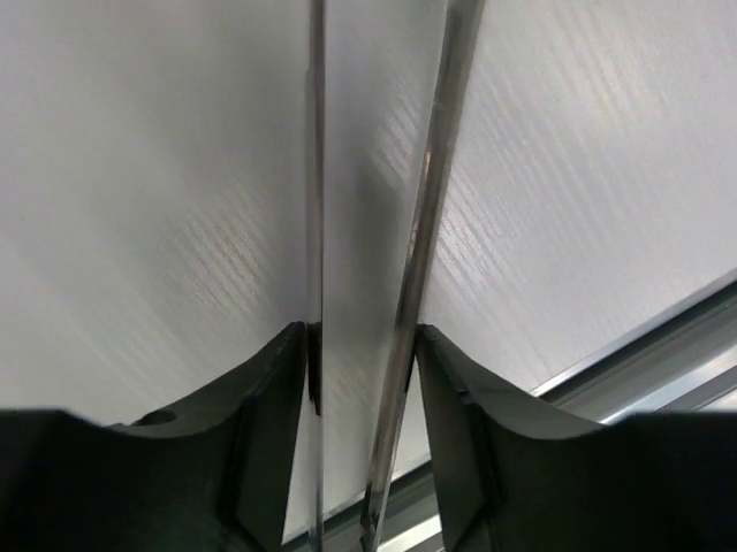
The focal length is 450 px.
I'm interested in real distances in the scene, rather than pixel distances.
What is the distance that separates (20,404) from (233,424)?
5.08 inches

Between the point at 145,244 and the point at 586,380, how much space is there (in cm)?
16.3

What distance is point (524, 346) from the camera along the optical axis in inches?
6.35

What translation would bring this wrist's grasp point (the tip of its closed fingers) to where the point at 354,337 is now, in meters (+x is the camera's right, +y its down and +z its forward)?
(-0.004, 0.000, 0.006)

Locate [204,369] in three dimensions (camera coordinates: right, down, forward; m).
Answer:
(-0.057, 0.031, 0.154)

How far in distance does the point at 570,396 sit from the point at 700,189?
85 millimetres

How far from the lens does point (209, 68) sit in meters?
0.126

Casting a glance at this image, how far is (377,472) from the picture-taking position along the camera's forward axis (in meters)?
0.173

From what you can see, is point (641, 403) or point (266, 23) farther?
point (641, 403)

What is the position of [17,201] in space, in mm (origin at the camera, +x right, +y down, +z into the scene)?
(-106, -24, 133)

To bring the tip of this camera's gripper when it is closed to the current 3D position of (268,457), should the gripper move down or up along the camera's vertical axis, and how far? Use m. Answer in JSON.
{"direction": "down", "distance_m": 0.019}

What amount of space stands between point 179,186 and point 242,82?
3.6 cm

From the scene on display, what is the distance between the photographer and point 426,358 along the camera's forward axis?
13.4 centimetres

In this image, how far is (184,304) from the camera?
0.147m

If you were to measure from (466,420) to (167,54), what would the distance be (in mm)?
124

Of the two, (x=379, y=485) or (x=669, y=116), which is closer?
(x=669, y=116)

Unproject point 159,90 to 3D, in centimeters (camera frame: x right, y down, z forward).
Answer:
(-6.0, -5.4, 12.7)

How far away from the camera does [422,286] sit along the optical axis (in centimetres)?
15.1

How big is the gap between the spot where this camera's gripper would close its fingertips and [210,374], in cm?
5.5

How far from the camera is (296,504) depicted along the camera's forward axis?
176 mm

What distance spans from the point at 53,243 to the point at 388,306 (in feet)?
0.352

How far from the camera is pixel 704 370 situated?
0.170m

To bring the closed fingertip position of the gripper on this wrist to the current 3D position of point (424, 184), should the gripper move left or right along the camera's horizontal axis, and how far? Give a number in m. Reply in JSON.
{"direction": "right", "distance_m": 0.019}

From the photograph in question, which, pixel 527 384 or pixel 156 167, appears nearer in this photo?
pixel 156 167

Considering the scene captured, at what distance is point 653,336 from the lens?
167 millimetres
